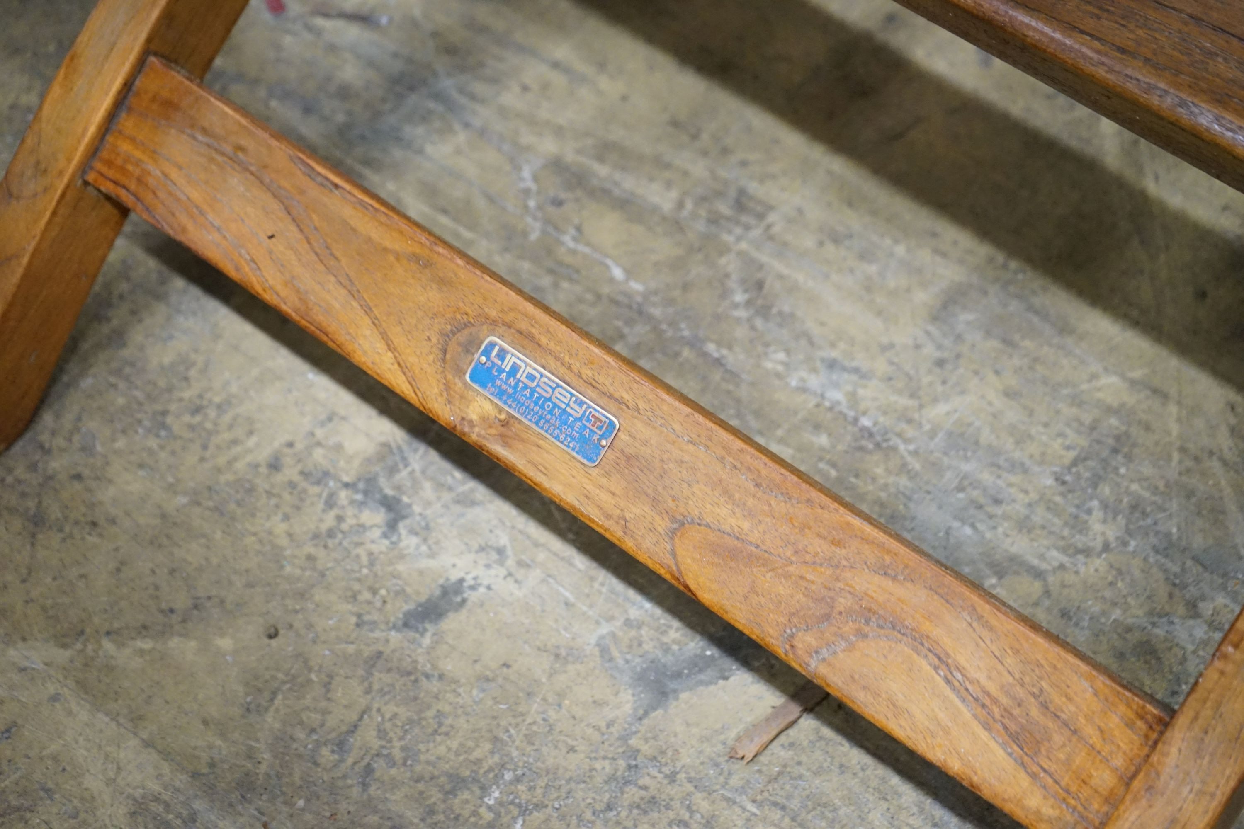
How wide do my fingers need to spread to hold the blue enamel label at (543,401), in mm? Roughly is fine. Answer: 16 mm
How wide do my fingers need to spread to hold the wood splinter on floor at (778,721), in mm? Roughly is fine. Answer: 8 mm
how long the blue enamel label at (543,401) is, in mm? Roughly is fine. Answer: 49 mm
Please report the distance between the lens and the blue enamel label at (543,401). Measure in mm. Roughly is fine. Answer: 460 mm
